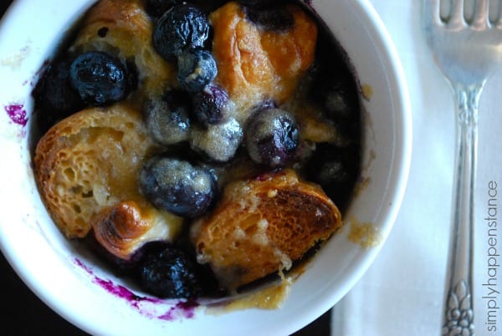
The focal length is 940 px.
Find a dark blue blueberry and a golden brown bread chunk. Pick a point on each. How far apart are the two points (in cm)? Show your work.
Dark blue blueberry: at (177, 186), depth ≈ 21.2 cm
Golden brown bread chunk: at (263, 226), depth ≈ 22.3 cm
Difference in the image plane ≈ 2.2 cm
Depth difference = 22.3 - 21.2 = 1.1 cm
Total distance = √(difference in the image plane² + depth difference²) = √(2.2² + 1.1²) = 2.5 cm
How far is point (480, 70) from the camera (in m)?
0.252
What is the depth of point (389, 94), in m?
0.214
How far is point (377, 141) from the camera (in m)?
0.219
